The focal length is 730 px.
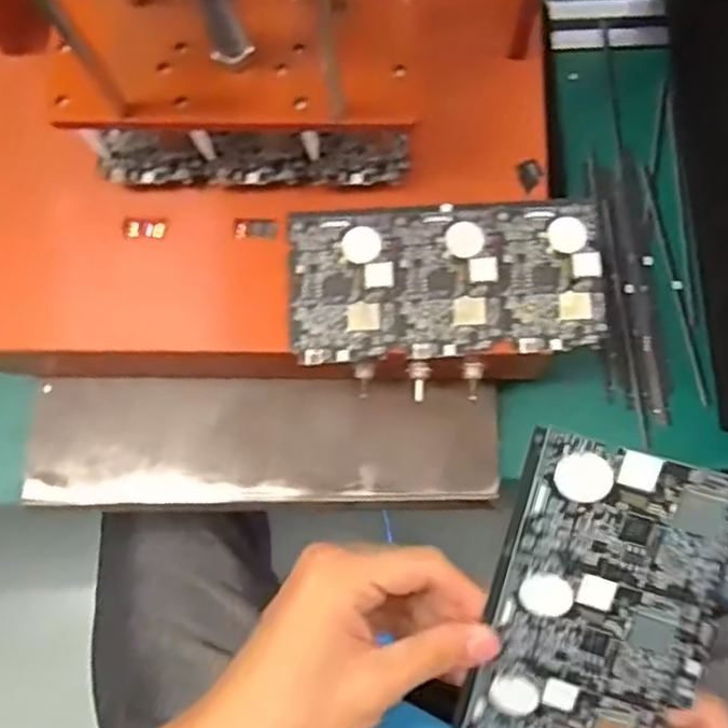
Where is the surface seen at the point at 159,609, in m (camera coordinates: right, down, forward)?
(-0.151, 0.183, 0.555)

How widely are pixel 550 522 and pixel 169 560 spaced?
381 millimetres

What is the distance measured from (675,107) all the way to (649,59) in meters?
0.044

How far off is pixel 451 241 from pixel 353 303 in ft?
0.207

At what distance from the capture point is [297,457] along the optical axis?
0.435 meters

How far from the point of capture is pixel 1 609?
176.0 cm

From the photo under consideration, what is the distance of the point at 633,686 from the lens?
0.929 ft

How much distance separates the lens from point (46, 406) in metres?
0.454

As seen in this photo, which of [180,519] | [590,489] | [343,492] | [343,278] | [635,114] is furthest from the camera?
[180,519]

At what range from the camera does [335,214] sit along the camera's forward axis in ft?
1.309

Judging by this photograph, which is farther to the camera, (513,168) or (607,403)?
(607,403)

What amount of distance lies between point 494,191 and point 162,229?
0.185 m

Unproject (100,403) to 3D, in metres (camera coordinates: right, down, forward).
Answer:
(-0.158, 0.024, 0.453)

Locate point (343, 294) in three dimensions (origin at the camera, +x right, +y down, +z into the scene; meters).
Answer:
(-0.010, -0.037, 0.388)

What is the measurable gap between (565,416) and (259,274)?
206 millimetres

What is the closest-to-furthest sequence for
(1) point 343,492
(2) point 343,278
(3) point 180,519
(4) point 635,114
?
(2) point 343,278 < (1) point 343,492 < (4) point 635,114 < (3) point 180,519

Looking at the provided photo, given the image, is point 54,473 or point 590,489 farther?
point 54,473

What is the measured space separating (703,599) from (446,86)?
0.296 metres

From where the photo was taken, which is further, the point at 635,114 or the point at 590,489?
the point at 635,114

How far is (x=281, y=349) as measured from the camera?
386 millimetres

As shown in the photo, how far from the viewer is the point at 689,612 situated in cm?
26.2

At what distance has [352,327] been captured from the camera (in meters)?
0.384

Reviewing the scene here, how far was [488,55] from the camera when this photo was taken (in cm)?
41.4
